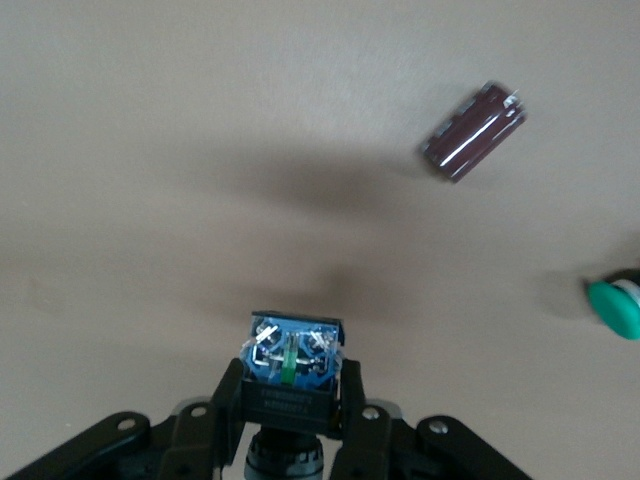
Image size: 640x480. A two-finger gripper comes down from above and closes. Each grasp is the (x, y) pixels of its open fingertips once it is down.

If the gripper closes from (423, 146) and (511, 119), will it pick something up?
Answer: No

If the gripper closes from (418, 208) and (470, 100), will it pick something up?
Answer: No

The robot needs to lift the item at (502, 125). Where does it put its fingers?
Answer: [[436, 101], [495, 163]]

